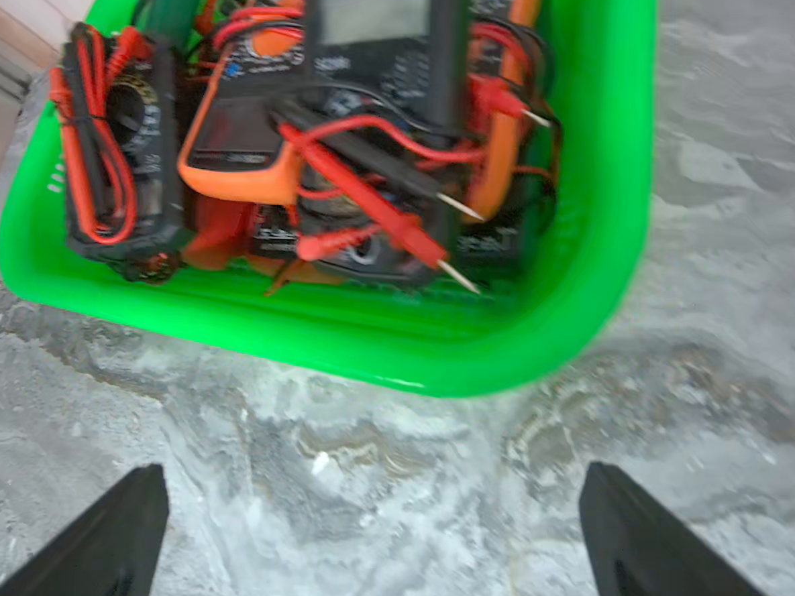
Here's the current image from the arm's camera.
Placing a thin print of this photo face down on a lightbox and looking down through the paper, which side would the multimeter at <239, 163> appear on: left or right?
Answer:
Right
Taking leftward in the camera view as positive, is the sideways position of the multimeter at <239, 163> minus that of the gripper negative or positive?
Answer:
Positive
